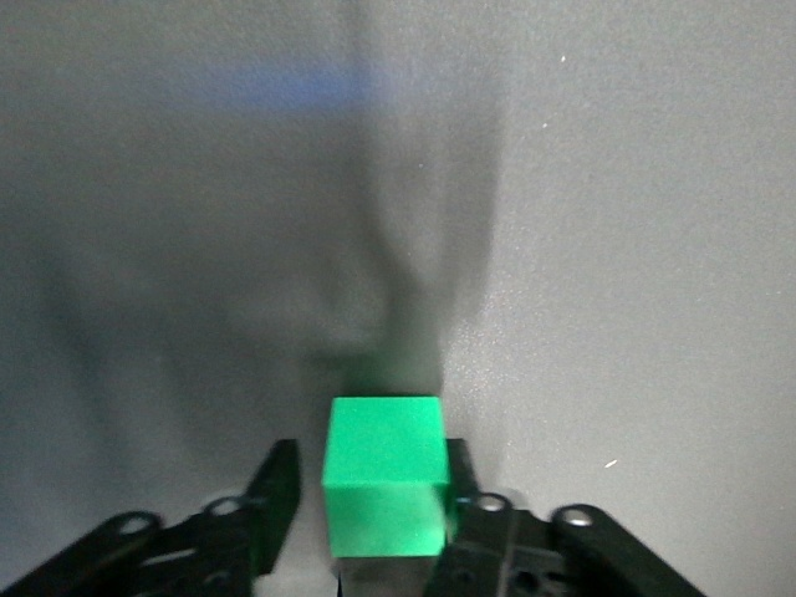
The distance from the fingertips to the green cube is 4 cm.
